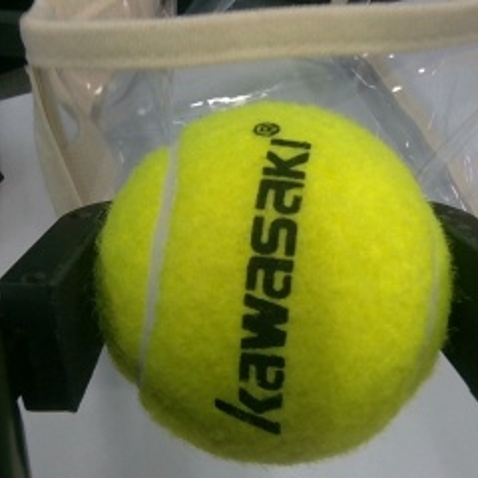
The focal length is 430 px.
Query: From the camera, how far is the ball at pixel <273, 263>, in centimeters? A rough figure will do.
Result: 6
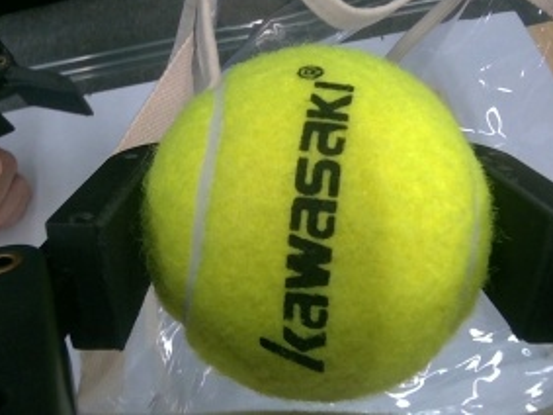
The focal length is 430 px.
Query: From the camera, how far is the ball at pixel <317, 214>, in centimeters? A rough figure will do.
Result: 7
